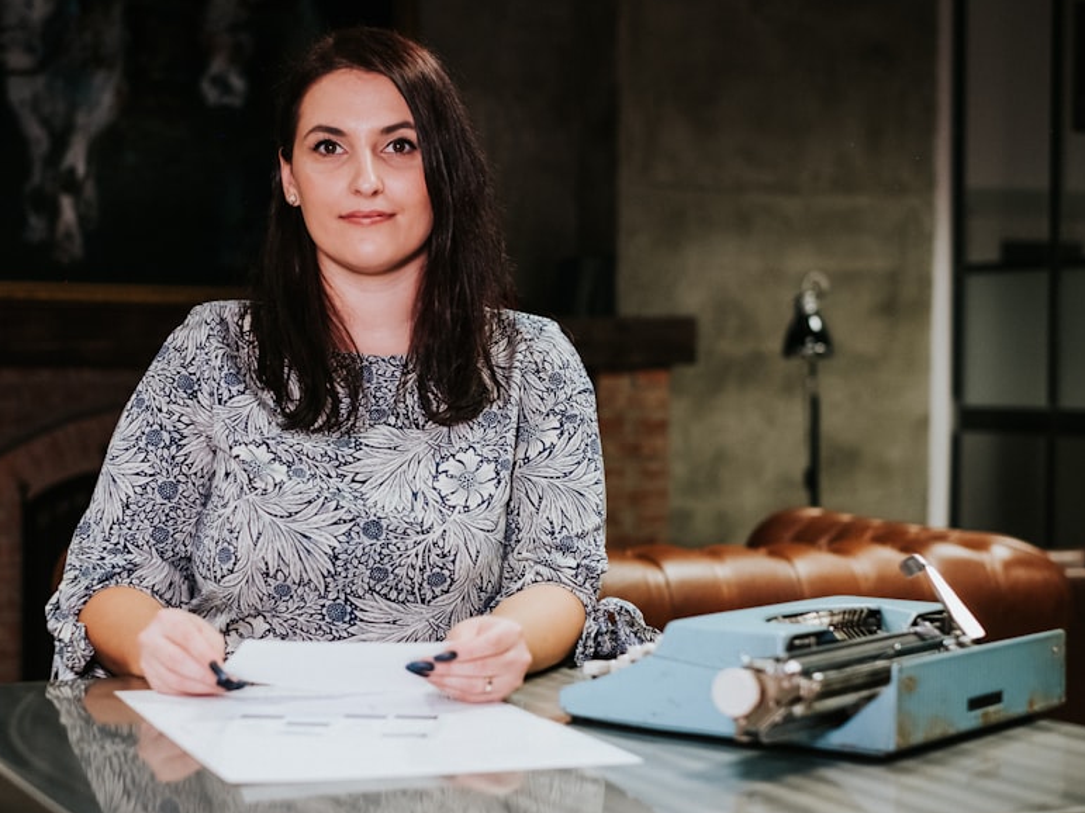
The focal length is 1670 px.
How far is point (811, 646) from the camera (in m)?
1.31
